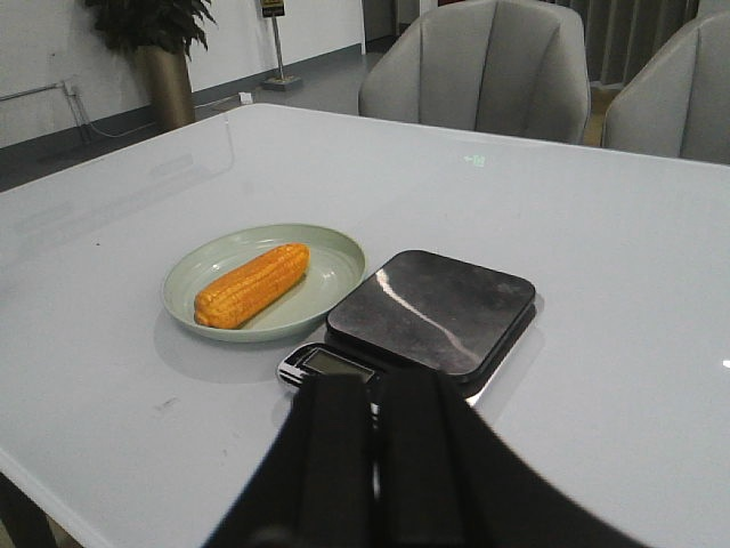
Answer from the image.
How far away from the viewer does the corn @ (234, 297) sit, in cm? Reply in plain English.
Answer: The corn @ (234, 297) has a depth from the camera of 49.1 centimeters.
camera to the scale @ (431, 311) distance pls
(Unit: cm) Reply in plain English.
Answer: From the lens, the scale @ (431, 311) is about 45.4 centimeters away.
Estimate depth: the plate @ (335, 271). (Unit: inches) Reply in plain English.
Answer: The plate @ (335, 271) has a depth from the camera of 22.6 inches.
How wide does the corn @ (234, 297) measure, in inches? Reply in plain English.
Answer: The width across the corn @ (234, 297) works out to 1.7 inches.
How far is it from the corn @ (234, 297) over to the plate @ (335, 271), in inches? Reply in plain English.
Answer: As the crow flies, the corn @ (234, 297) to the plate @ (335, 271) is 4.7 inches.
